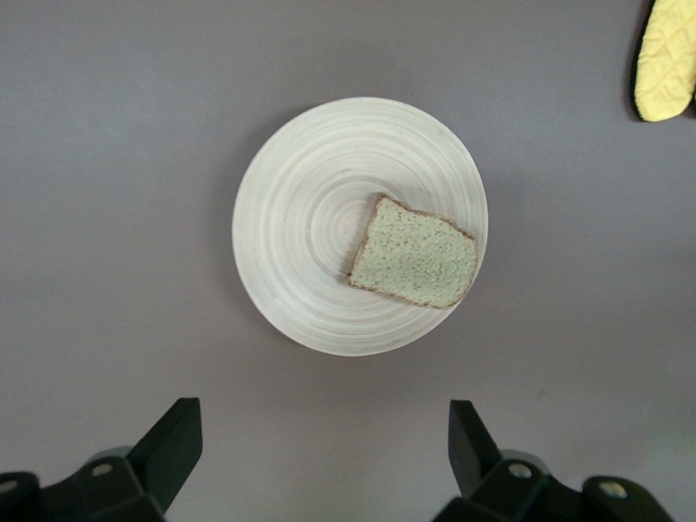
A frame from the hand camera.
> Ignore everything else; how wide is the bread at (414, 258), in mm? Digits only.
140
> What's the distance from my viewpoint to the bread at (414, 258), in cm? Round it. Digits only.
51
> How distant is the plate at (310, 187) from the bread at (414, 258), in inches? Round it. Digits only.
6
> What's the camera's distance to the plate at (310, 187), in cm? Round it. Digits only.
49
